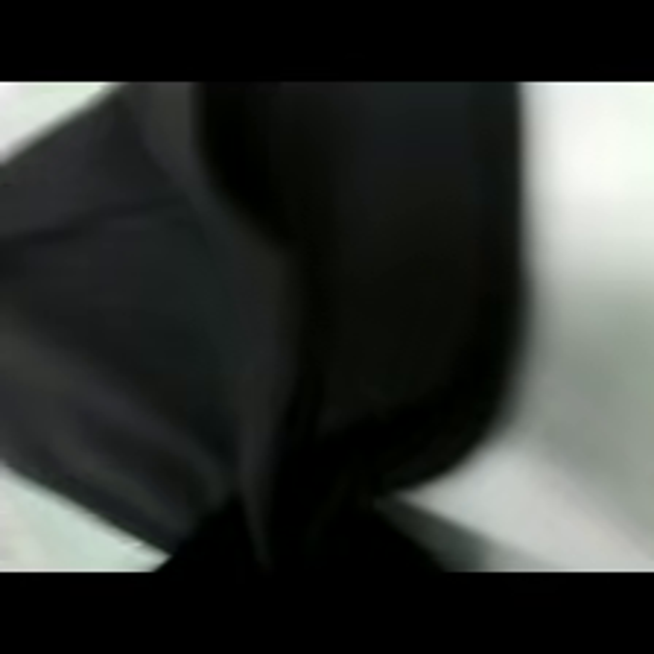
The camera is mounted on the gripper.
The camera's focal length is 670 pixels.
Q: Find which of the spot at pixel (652, 360) and the spot at pixel (471, 526) lies farther from the camera.
A: spot at pixel (471, 526)
Q: The spot at pixel (556, 454) to the spot at pixel (652, 360), how far, in m? Leave out the unit.
A: 0.03
Q: From the camera, how far is the spot at pixel (556, 454), in m? Leave out the unit.
A: 0.15
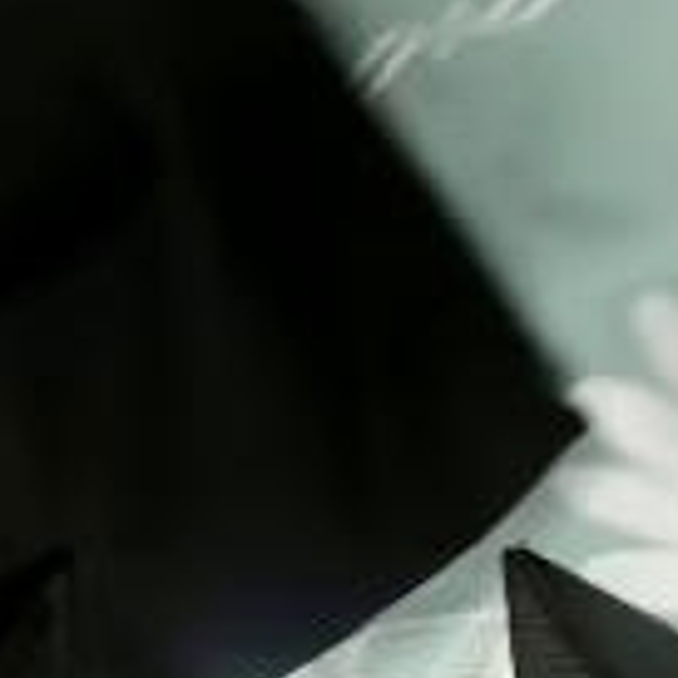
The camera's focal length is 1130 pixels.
Q: Find which of the spot at pixel (418, 650) and the spot at pixel (447, 170) lies farther from the camera.
A: spot at pixel (418, 650)
Q: The spot at pixel (81, 339) to the spot at pixel (447, 170), how far, in m? Leave out the unit.
A: 0.10
Q: From the camera, how far is the spot at pixel (358, 541), in m? Leave out the unit.
A: 0.26
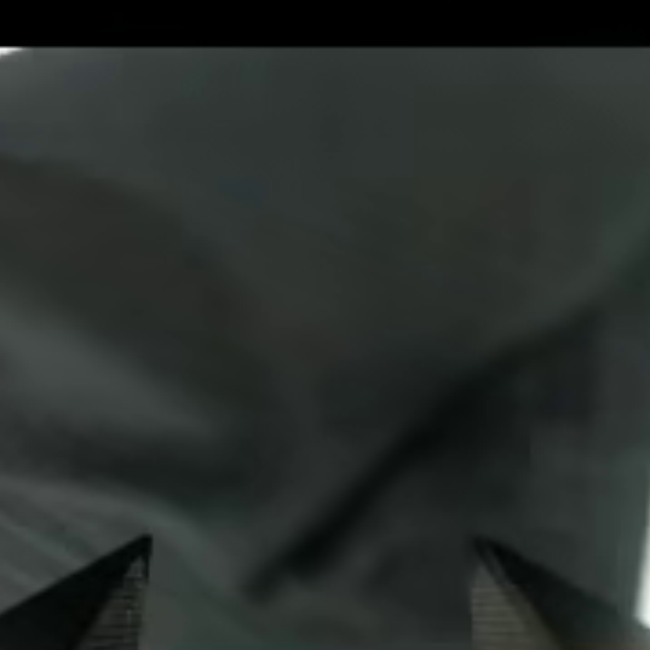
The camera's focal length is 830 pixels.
Q: The spot at pixel (633, 611) to the spot at pixel (517, 147), how far, in m? Leave out the unit.
A: 0.12
Q: From the camera, how far is the spot at pixel (517, 147), in m? Leave out the unit.
A: 0.16
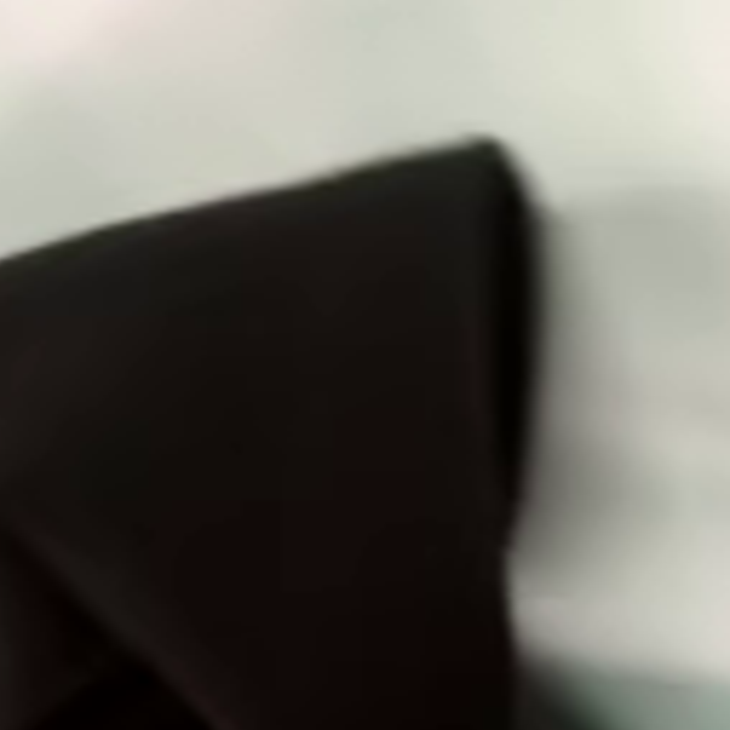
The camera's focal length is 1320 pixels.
Q: The spot at pixel (370, 60) to the spot at pixel (652, 663), how far, in m? Leave out the unit.
A: 0.08
Q: From the camera, how far is the spot at pixel (370, 60), in m? Leave out the unit.
A: 0.16
